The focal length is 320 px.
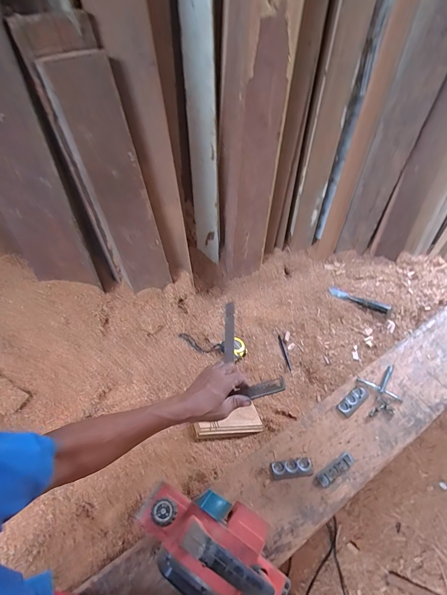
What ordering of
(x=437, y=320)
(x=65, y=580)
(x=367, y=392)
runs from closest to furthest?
(x=65, y=580) < (x=367, y=392) < (x=437, y=320)

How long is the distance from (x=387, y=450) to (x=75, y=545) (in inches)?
24.51

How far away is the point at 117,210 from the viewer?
762 millimetres

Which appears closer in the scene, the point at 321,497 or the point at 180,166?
the point at 321,497

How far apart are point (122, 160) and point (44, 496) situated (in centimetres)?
68.4

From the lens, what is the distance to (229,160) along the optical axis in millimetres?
953

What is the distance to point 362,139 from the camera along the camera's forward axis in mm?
1125

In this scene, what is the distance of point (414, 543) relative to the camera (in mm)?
966

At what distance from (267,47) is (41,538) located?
1.09m

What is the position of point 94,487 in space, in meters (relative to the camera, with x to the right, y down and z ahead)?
(-0.250, 0.370, 0.580)

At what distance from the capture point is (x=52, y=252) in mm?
734

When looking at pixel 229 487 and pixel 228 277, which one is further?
pixel 228 277

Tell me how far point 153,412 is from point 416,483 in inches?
45.19

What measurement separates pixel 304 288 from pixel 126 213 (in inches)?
26.02

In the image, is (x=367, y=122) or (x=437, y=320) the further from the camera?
(x=367, y=122)

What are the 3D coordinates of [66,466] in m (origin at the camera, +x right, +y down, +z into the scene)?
(-0.218, 0.237, 0.421)

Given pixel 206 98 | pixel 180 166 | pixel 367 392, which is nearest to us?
pixel 367 392

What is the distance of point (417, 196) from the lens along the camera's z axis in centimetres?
125.1

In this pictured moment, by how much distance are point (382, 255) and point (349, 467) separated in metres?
1.03

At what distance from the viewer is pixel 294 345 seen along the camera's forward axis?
0.98 meters

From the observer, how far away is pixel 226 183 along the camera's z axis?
3.306ft

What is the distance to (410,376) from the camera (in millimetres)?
725

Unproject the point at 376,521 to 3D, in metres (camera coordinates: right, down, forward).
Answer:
(0.537, 0.787, 1.027)
